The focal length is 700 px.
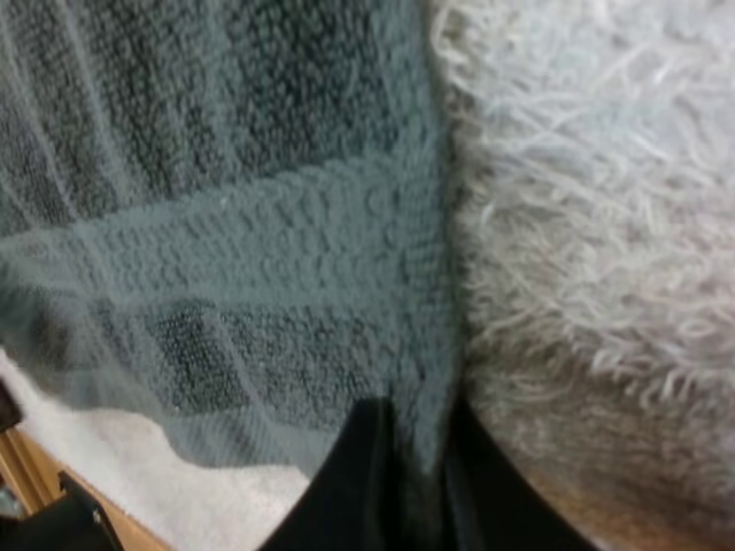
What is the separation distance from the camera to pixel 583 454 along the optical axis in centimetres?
9.8

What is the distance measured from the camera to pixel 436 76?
89mm

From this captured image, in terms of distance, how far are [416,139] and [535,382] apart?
0.124 feet

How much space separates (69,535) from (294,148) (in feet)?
1.262

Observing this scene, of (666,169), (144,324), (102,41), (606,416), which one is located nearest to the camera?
(666,169)

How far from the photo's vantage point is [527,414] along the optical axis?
0.104m

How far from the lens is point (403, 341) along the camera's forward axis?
4.39 inches

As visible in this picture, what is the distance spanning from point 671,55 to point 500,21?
0.019m

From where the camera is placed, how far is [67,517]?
423 millimetres

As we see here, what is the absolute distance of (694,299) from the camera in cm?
7.6

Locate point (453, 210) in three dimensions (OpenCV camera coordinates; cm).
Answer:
(1.1, -1.0, 9.6)

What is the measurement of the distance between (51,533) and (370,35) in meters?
0.414

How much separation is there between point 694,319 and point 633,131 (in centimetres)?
2.2

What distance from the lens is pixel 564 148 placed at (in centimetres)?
7.9

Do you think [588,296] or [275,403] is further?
[275,403]

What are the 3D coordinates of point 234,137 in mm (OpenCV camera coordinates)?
(-25, -26, 123)

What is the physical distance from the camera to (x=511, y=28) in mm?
77

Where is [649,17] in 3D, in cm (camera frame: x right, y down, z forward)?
(2.6, -2.5, 6.6)

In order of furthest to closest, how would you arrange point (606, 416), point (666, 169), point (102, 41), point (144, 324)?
point (144, 324), point (102, 41), point (606, 416), point (666, 169)

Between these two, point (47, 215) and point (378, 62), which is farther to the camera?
point (47, 215)

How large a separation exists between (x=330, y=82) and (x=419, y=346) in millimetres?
42

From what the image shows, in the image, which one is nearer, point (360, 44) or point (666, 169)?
point (666, 169)

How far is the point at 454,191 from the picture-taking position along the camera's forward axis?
0.095m
